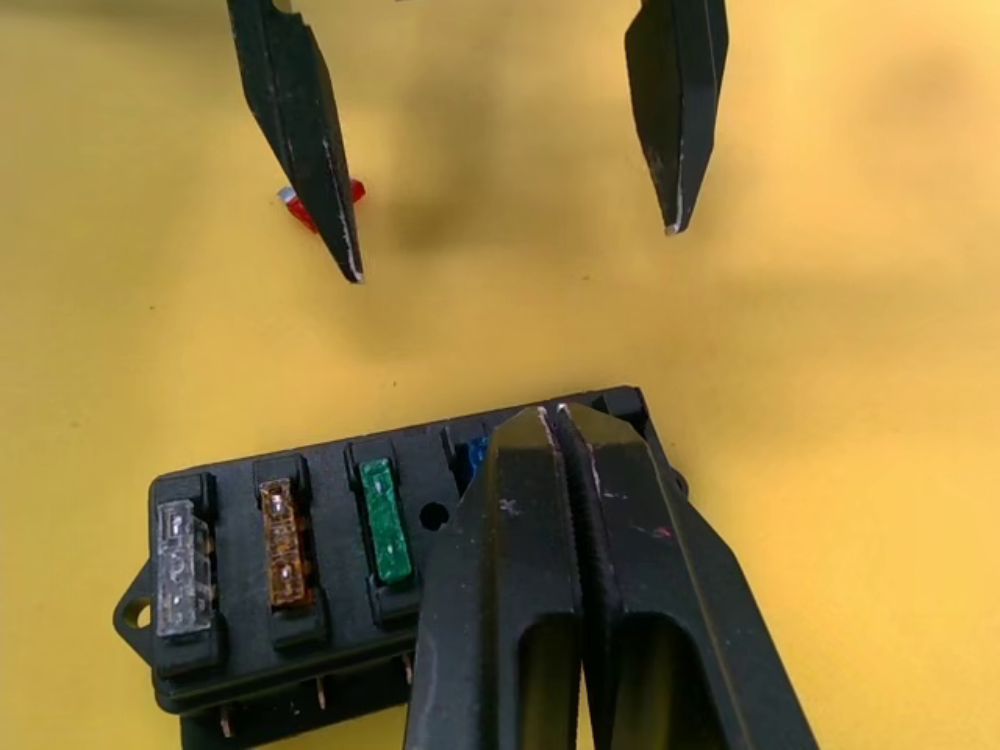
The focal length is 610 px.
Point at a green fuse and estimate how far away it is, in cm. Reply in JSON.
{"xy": [394, 563], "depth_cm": 9.9}
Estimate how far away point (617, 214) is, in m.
0.160
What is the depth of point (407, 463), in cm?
11.2
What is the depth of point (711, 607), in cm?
6.0
